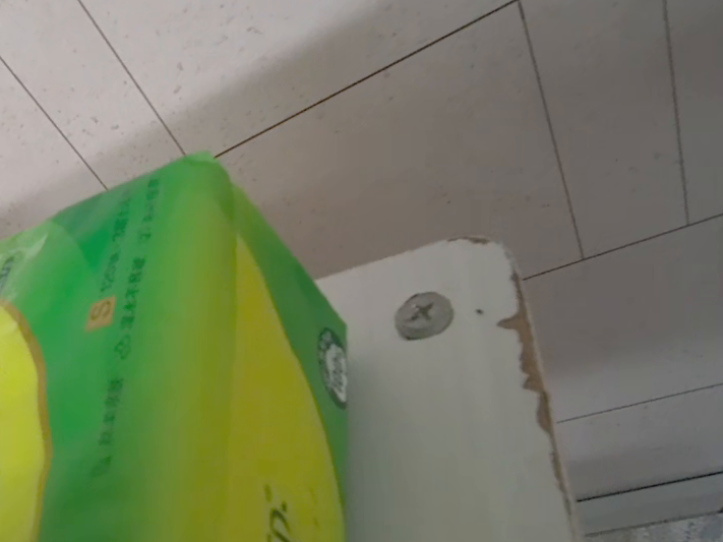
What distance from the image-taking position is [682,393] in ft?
1.43

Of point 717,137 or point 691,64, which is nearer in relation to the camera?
point 691,64

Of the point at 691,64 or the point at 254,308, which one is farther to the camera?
the point at 691,64

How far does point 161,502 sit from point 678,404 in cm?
40.1

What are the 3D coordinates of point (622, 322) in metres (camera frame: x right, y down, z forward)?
(0.112, 0.025, 0.388)

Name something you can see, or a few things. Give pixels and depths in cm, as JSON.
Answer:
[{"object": "top board", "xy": [454, 469], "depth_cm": 14.6}]

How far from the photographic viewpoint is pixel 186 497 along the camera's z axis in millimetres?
89

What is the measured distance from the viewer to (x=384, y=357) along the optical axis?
0.17m

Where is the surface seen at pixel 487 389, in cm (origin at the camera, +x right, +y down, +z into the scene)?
(2.3, 2.3, 15.4)

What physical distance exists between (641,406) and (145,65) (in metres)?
0.32

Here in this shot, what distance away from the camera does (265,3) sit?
9.59 inches

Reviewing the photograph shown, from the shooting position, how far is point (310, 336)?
0.14 meters

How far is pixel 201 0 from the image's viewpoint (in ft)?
0.78

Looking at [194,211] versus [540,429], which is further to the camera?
[540,429]

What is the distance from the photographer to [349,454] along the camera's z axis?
155mm

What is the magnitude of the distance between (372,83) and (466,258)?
0.12 meters

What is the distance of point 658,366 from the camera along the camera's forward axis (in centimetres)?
41.6
